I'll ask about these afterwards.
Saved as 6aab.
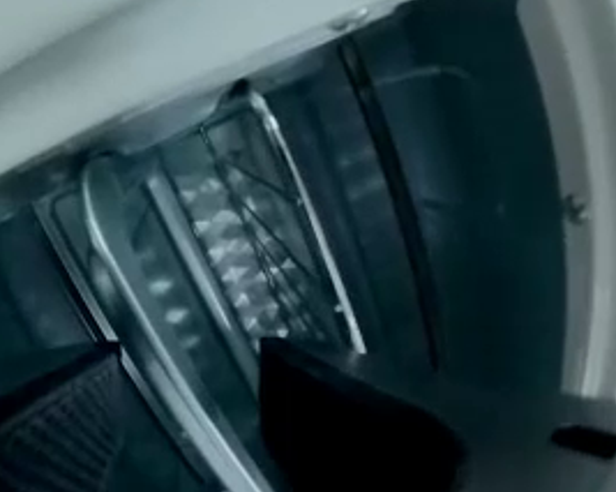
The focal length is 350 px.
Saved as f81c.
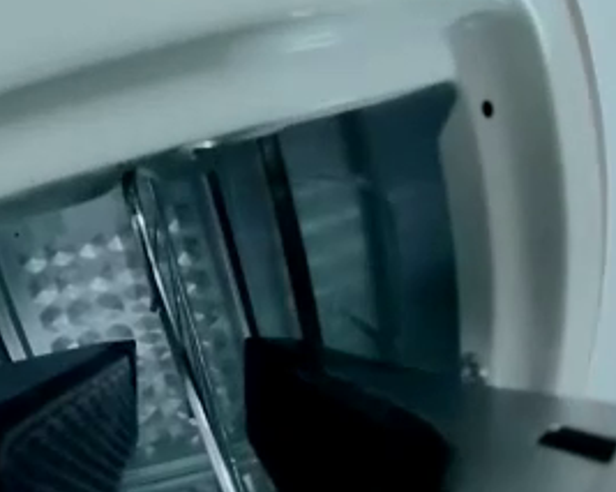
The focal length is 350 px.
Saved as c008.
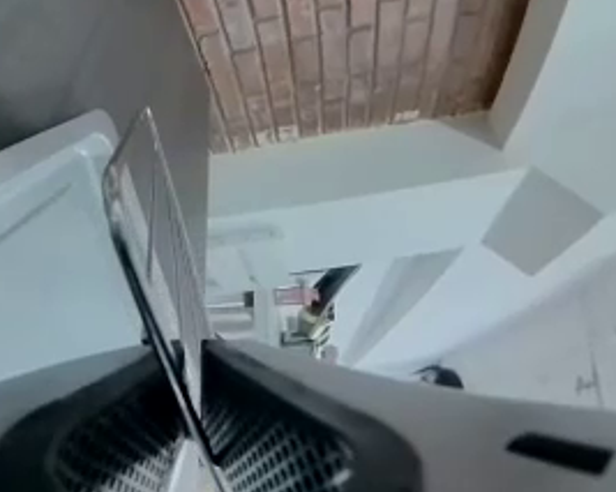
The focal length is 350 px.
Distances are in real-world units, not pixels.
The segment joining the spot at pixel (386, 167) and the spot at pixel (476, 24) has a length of 37.0 cm.
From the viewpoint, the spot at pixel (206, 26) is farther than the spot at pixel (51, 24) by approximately 38.1 cm.
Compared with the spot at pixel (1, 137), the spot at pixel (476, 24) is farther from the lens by 52.8 cm.
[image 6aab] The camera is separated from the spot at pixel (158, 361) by 8.3 cm.
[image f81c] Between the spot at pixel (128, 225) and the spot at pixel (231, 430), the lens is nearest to the spot at pixel (128, 225).
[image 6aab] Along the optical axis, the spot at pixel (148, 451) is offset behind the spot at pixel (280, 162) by 5.8 cm.
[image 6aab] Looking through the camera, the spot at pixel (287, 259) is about 26.3 cm away.
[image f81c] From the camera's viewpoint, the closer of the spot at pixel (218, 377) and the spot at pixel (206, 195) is the spot at pixel (206, 195).
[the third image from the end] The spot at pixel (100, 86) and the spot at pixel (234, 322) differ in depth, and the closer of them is the spot at pixel (100, 86).
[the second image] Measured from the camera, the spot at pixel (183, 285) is 24.2 cm away.
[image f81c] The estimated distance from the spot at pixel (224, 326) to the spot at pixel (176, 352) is 5.2 cm.
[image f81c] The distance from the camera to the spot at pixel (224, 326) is 26.3 cm.
